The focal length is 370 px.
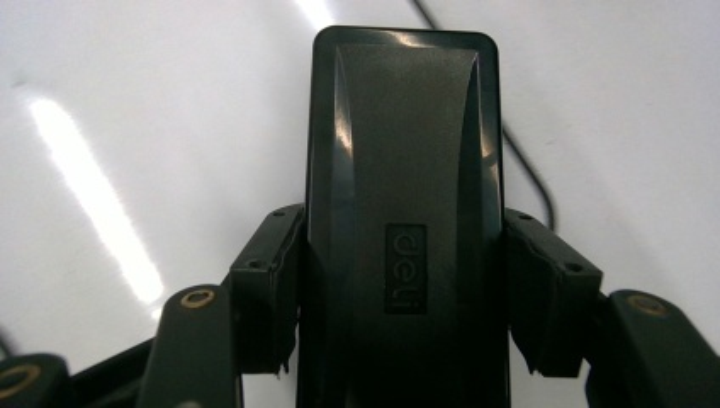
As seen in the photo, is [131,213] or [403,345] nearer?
[403,345]

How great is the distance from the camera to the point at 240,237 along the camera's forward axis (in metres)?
0.113

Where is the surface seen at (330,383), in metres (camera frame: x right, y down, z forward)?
(-0.006, 0.036, 0.074)

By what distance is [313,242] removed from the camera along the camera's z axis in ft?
0.254

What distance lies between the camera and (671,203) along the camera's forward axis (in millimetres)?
139

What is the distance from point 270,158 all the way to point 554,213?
99 mm

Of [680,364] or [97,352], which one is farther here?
[97,352]

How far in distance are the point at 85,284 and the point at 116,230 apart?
0.017 meters

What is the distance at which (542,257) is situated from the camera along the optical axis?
6.8cm

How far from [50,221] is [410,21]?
0.434ft

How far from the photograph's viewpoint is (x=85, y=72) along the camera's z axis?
0.378ft

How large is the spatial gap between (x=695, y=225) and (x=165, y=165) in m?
0.189

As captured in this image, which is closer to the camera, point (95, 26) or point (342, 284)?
point (342, 284)

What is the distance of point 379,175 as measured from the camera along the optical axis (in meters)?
0.079

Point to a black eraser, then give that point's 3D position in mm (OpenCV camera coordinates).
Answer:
[403, 211], at (9, 2, 77)

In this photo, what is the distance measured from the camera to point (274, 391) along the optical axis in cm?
9.5

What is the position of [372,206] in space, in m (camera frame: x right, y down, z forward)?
(0.003, 0.001, 0.077)

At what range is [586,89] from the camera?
14.2cm
